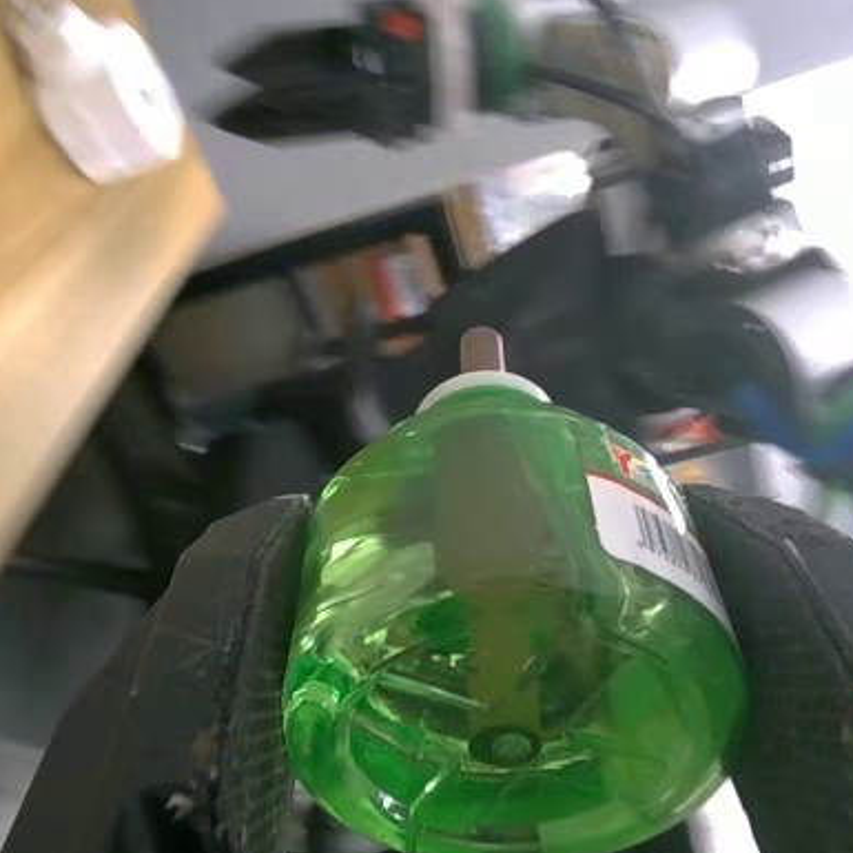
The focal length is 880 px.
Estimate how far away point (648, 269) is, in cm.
39.8
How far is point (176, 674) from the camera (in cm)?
6.6
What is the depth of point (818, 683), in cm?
6.5
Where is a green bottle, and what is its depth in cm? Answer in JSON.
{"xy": [515, 676], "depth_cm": 7.4}
